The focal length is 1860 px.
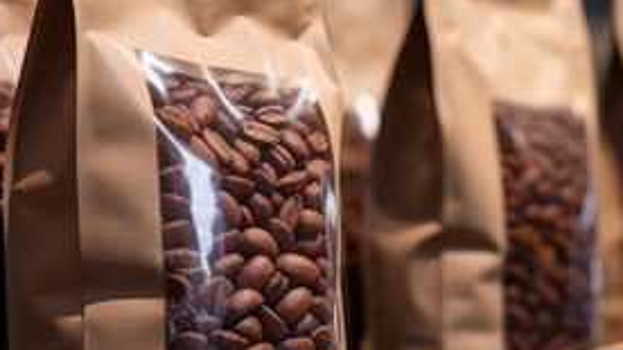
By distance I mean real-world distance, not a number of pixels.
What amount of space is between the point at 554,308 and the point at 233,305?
0.37m

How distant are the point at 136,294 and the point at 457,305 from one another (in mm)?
312

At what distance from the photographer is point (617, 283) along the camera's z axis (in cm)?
134

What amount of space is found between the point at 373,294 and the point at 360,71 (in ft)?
0.70

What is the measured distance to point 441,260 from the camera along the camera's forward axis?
1063 mm

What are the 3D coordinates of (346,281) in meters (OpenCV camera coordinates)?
(0.02, 0.06, 1.10)

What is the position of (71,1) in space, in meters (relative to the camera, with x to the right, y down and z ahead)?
(-0.11, -0.08, 0.81)

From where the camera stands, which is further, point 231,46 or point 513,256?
point 513,256

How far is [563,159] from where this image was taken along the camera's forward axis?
3.83ft

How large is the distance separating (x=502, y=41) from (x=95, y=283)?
43cm

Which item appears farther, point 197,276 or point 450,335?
point 450,335

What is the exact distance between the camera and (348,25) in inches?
48.3

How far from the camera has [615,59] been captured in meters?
1.37

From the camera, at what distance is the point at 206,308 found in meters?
0.81

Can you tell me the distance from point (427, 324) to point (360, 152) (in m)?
0.15

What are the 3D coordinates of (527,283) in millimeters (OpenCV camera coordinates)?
(131, 66, 1127)

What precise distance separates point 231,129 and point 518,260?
1.06ft

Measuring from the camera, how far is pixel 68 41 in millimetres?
812

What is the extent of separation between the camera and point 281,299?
2.79ft

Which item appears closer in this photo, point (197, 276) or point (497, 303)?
point (197, 276)

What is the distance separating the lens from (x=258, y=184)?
853mm
